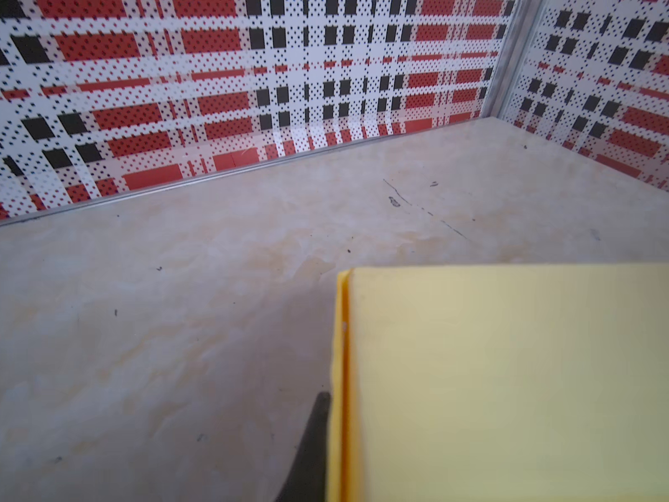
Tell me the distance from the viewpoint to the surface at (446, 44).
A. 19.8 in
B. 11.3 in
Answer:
A
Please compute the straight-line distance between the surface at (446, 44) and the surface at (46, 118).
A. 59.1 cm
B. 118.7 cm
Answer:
A
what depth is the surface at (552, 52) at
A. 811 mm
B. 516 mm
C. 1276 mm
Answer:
B
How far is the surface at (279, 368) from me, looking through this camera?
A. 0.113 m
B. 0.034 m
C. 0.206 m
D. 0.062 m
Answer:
C
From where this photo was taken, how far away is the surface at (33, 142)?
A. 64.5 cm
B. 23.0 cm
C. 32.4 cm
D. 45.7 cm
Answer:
C
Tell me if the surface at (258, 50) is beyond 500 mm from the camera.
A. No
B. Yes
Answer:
A
